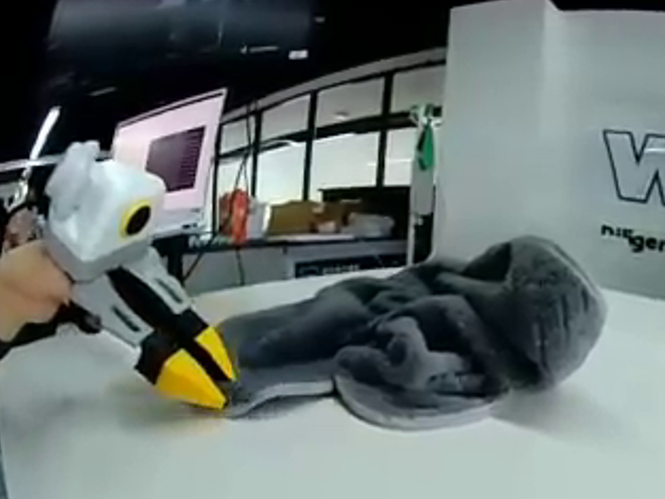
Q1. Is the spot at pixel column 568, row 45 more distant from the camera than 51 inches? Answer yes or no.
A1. Yes.

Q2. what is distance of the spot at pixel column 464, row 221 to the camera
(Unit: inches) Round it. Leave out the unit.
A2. 110

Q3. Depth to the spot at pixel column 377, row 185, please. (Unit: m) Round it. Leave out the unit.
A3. 4.12

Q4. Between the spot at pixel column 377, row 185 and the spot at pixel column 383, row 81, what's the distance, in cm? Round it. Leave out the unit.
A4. 107

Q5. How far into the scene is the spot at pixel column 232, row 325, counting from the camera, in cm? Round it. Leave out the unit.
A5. 43

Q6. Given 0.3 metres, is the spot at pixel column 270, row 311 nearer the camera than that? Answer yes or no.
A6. No.

